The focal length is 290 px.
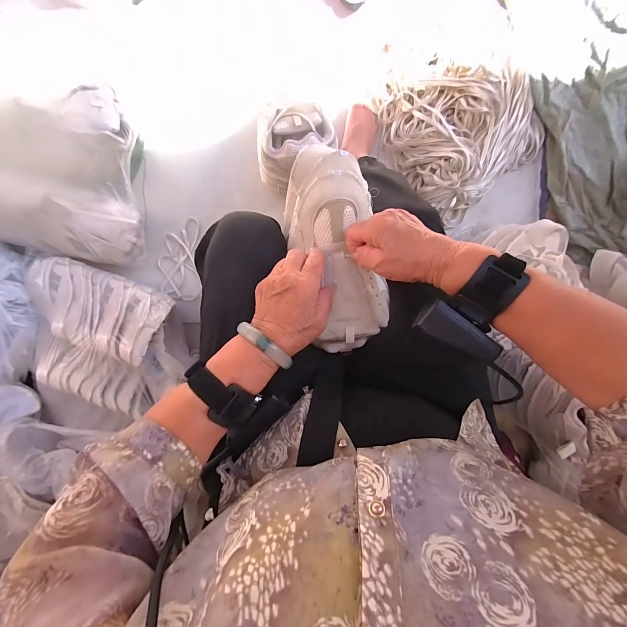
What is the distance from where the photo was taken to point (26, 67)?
600 mm

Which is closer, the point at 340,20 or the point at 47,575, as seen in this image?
the point at 47,575

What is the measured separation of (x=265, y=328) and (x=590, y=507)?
0.291m

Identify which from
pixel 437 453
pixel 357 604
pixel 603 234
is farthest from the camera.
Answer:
pixel 603 234

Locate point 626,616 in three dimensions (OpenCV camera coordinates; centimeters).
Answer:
(14.4, 13.9, 13.5)

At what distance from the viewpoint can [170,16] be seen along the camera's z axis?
67.7 cm

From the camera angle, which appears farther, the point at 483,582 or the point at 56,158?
the point at 56,158

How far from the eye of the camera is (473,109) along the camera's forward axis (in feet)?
2.119

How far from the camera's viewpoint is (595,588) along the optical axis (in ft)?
0.484

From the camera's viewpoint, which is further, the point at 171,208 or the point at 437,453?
the point at 171,208

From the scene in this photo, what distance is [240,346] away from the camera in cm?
28.0

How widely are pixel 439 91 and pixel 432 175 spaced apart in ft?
0.603

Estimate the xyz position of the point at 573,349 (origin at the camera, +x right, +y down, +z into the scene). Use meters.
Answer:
(0.192, 0.027, 0.218)

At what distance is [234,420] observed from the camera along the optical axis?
0.275 meters

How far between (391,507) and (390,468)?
0.080 ft

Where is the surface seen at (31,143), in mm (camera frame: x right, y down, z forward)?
(-518, -311, 541)

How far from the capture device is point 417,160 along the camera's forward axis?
68.0 cm

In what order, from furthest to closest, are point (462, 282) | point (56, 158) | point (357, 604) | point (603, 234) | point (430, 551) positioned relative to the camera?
point (603, 234) > point (56, 158) > point (462, 282) > point (430, 551) > point (357, 604)

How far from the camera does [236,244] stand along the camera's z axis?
1.137 feet

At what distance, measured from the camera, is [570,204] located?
73.9 centimetres

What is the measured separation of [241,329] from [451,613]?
24.3cm

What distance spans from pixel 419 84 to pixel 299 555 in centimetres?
85.7

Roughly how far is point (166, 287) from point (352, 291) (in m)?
0.574
